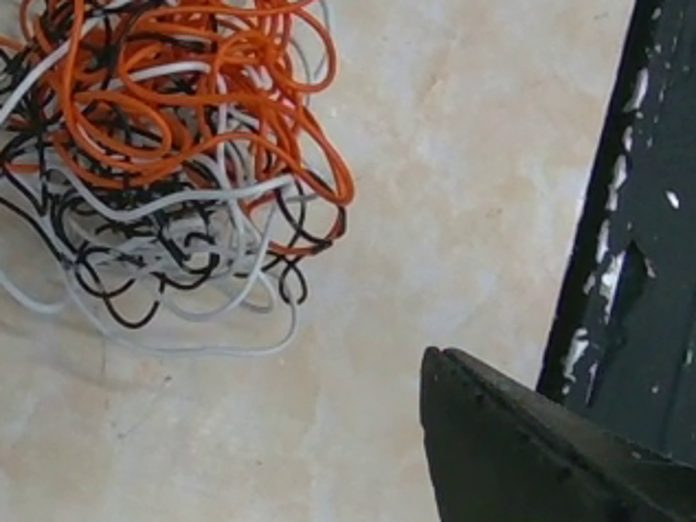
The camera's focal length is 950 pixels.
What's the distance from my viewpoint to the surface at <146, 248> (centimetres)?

about 24.6 centimetres

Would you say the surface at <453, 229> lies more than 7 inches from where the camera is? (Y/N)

Y

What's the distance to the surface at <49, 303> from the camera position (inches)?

about 10.3 inches

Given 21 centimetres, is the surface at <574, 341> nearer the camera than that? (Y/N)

N

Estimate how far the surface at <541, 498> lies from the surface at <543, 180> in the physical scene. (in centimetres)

about 23.3 centimetres

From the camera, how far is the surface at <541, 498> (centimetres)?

about 10.9 centimetres

